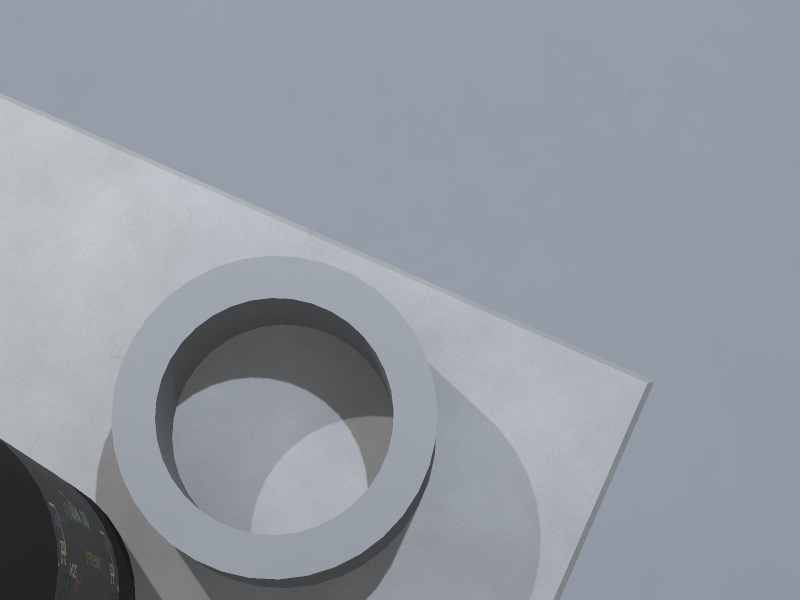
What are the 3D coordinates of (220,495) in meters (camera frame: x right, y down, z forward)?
(-0.061, 0.066, 0.718)

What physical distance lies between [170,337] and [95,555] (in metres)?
0.083

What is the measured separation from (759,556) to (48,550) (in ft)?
2.809

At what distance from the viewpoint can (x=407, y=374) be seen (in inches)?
26.62

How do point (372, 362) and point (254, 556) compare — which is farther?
point (372, 362)

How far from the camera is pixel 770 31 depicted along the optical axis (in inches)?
55.14

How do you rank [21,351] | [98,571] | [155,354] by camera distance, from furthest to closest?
1. [21,351]
2. [155,354]
3. [98,571]

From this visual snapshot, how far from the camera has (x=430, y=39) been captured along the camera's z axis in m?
1.402

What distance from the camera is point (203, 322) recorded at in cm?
68.0

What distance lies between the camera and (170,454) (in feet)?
2.326

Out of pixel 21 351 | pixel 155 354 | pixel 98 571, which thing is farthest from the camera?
pixel 21 351

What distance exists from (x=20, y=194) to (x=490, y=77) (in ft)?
2.278

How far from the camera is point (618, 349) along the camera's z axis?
136.1 centimetres

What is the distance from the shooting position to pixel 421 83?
54.95 inches

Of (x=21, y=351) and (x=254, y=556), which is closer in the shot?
(x=254, y=556)

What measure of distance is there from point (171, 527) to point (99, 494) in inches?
2.31

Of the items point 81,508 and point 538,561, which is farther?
point 538,561

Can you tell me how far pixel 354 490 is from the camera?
71.7 cm

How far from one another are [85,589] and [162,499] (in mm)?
69

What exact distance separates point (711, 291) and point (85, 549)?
0.815 metres

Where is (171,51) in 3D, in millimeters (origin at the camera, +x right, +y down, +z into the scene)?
(-151, -164, 1401)

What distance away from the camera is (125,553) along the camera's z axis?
70.6 centimetres

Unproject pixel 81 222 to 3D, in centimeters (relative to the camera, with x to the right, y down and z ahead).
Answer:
(-11.1, -2.7, 73.6)
